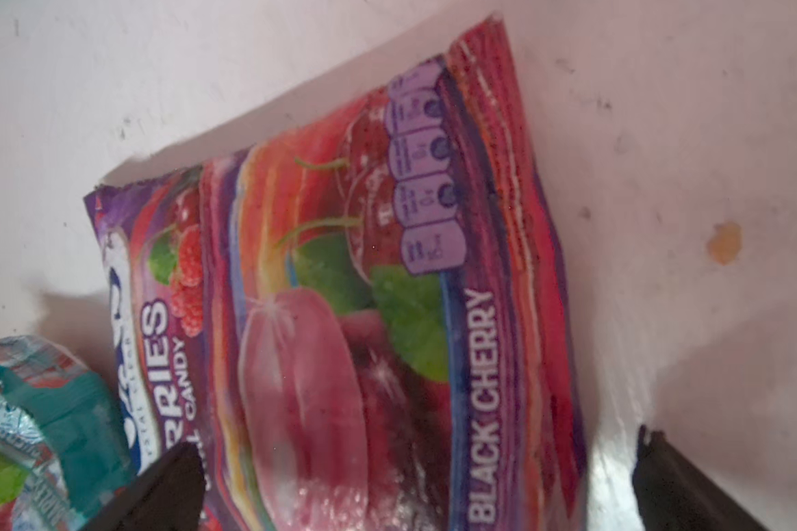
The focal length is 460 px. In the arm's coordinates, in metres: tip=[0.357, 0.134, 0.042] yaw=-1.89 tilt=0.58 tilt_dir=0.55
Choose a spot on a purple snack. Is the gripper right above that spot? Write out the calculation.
Purple snack: pixel (371, 328)
Going straight down, the gripper lands at: (406, 466)
Gap right in the picture ≈ -0.004 m
Gap up in the picture ≈ 0.029 m
Picture right, in the arm's axes = (cos(yaw), sin(yaw)) = (cos(-1.89), sin(-1.89)) = (-0.314, -0.949)
Picture up, in the arm's axes = (-sin(yaw), cos(yaw)) = (0.949, -0.314)
Move = gap right * picture right + gap up * picture up = -0.004 * (-0.314, -0.949) + 0.029 * (0.949, -0.314) = (0.029, -0.005) m
Goal = tip + move = (0.357, 0.134) + (0.029, -0.005) = (0.386, 0.129) m
Distance to move = sqrt(0.029^2 + (-0.005)^2) = 0.029 m
Lined up (within 0.02 m)? 0.029 >= 0.02, so no
